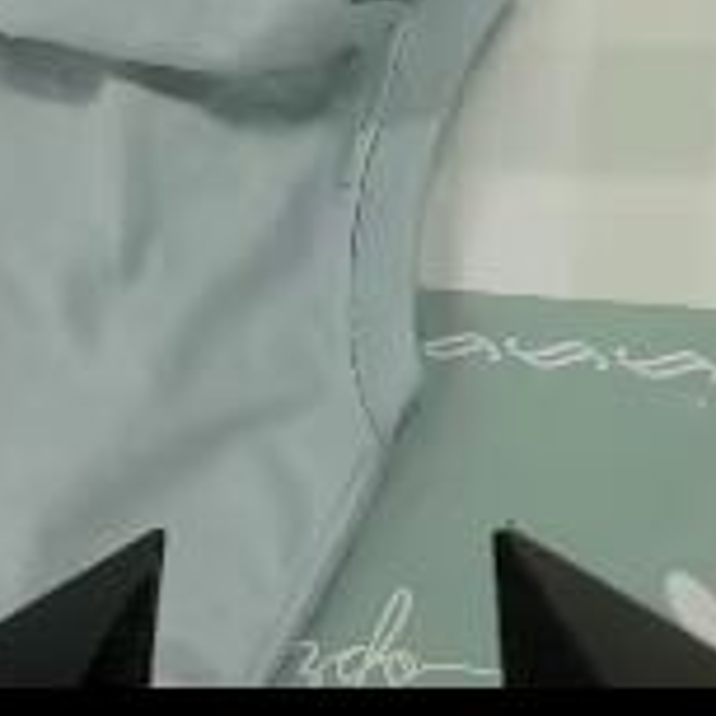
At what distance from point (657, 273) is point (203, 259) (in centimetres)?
15.6

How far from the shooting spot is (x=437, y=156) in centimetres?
35.6

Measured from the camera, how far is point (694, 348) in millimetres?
343

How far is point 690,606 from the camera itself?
35.5cm

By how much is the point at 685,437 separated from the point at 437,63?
0.145m

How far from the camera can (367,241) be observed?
1.204 ft

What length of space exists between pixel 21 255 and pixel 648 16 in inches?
9.33

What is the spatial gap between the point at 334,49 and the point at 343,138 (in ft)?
0.097

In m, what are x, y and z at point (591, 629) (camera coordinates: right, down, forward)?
(0.033, 0.038, 0.152)

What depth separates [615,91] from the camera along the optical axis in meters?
0.338

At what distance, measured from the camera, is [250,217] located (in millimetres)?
377

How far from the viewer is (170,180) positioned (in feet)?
1.256

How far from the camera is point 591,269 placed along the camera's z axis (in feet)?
1.141

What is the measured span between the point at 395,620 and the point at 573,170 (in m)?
0.167

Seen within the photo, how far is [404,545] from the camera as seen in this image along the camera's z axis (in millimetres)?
379

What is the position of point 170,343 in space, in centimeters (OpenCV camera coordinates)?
(-6.9, -0.5, 39.2)

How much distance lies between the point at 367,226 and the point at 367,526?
0.347 feet

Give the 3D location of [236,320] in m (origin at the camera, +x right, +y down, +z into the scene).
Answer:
(-0.044, -0.013, 0.384)
